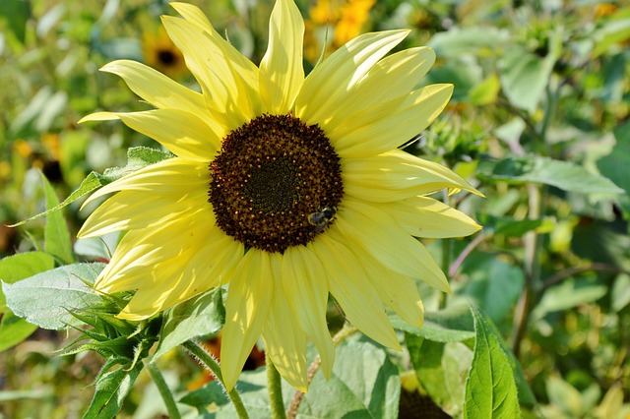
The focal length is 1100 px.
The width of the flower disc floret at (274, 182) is 6.4 cm.
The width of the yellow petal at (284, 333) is 1.8 cm.
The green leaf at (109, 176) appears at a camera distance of 48.1 cm.
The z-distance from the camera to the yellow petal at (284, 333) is 50.0 cm.
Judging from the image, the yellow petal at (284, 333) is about 6.2 cm long.
